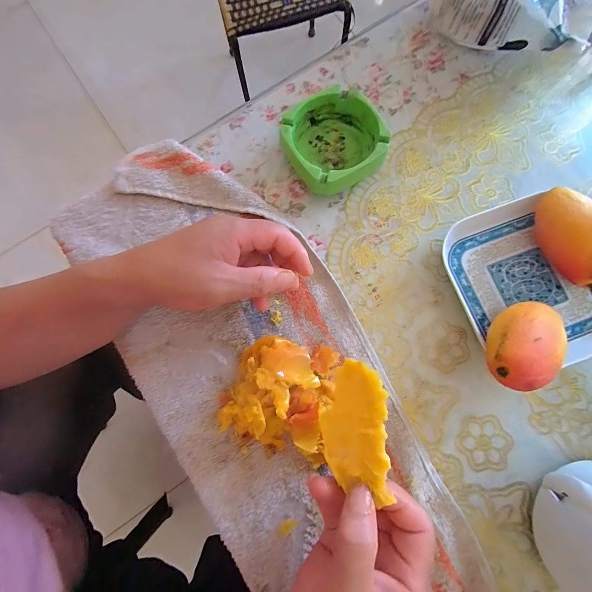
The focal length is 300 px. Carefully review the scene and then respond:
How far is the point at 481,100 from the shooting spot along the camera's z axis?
326 millimetres

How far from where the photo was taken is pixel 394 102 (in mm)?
330

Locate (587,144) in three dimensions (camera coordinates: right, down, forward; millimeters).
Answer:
(307, -159, 314)

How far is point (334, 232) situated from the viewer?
30.5 cm

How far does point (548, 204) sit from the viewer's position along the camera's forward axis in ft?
0.869

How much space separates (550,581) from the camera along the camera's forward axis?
0.243 meters

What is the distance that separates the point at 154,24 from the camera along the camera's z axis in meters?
1.086

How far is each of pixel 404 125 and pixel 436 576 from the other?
1.373 feet

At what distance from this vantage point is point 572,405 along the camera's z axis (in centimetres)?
26.7

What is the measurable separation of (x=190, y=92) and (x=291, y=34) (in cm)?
37.9

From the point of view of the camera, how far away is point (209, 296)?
0.685 feet

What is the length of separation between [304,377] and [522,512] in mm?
217

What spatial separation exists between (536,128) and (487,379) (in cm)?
27.4

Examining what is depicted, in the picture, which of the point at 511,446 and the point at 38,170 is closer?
the point at 511,446

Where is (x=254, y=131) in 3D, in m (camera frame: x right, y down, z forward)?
(-0.045, -0.182, 0.329)

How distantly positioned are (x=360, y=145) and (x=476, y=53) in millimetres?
177

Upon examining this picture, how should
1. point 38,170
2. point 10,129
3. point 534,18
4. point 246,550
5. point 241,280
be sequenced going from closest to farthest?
point 241,280
point 246,550
point 534,18
point 10,129
point 38,170

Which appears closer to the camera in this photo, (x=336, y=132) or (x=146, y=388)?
(x=146, y=388)

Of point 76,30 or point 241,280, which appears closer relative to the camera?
point 241,280

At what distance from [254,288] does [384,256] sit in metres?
0.149

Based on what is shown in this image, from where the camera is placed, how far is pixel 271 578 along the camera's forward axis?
24.0cm

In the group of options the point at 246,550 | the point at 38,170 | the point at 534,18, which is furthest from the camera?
the point at 38,170

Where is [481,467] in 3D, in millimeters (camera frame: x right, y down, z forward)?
(162, 150, 260)
